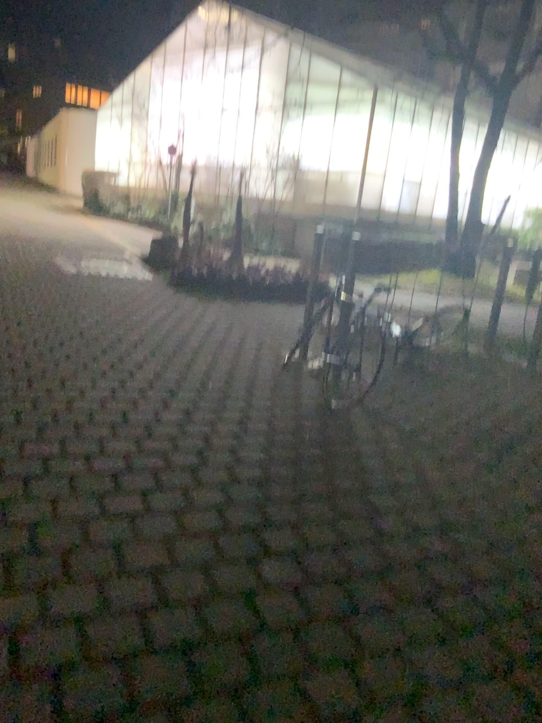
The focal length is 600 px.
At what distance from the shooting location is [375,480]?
3357mm

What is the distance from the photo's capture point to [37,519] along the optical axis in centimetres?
250

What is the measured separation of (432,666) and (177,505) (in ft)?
4.19

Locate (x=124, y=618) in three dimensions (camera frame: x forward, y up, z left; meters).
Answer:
(2.02, -0.89, 0.49)

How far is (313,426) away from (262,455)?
663 mm

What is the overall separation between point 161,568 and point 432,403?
3134 mm

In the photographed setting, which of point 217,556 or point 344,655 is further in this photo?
point 217,556

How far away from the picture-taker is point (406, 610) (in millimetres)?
2307

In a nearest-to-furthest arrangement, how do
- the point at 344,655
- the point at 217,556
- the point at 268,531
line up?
the point at 344,655, the point at 217,556, the point at 268,531

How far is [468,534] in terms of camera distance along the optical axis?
2934mm

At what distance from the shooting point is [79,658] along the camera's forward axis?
183cm

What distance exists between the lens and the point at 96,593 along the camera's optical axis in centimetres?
212

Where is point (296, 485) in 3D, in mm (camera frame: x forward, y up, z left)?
(3154, -693, -139)

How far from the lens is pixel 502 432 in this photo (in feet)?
14.5

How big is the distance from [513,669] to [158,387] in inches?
115

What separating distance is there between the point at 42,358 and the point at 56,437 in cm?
151

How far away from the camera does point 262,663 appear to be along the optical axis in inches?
76.3

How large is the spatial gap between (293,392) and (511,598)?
2488 millimetres

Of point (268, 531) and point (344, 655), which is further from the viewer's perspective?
point (268, 531)

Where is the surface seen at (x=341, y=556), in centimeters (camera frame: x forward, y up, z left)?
(258, -87, -31)

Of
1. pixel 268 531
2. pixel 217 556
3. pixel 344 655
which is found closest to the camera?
pixel 344 655

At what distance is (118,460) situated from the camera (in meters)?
3.12
